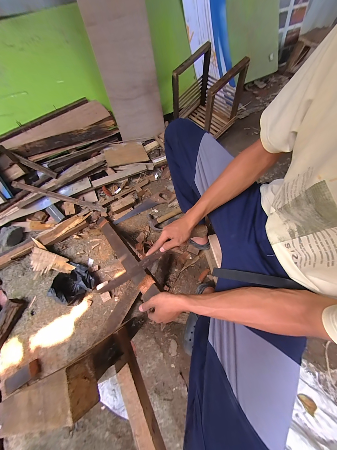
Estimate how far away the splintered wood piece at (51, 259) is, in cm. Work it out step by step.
Endpoints: (32, 241), (74, 267)
Actual size: about 25.4 cm
Apparent size = sqrt((74 - 32)^2 + (267 - 241)^2) = 49 px
Focal length: about 150 px
Distance from the camera = focal length * actual size / apparent size = 150 * 25.4 / 49 = 77.8 cm
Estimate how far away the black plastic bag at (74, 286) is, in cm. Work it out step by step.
Endpoints: (88, 267), (55, 300)
Actual size: about 21.7 cm
Apparent size = sqrt((88 - 55)^2 + (300 - 267)^2) = 47 px
Distance from the camera = focal length * actual size / apparent size = 150 * 21.7 / 47 = 69.3 cm
